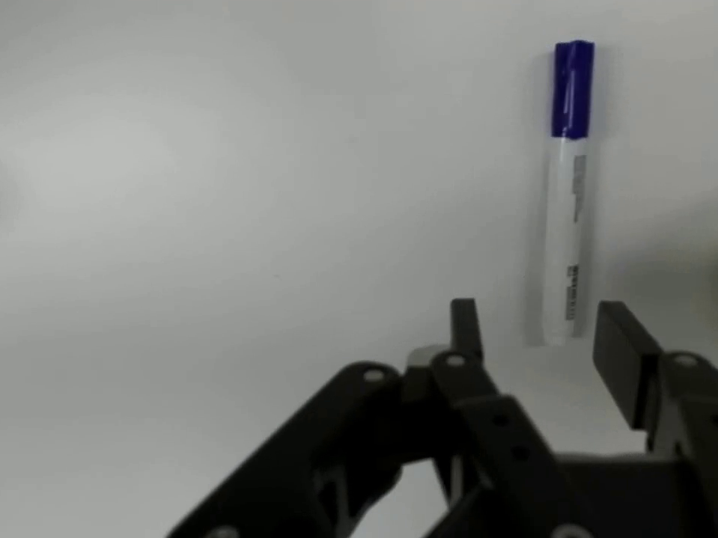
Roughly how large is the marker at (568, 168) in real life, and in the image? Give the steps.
Actual size ≈ 13.6 cm
Edges: (560, 343), (574, 41)
Size in the image = √((574 − 560)² + (343 − 41)²) = 302 px
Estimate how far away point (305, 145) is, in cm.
26.0
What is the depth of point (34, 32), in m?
0.263
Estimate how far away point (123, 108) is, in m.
0.268
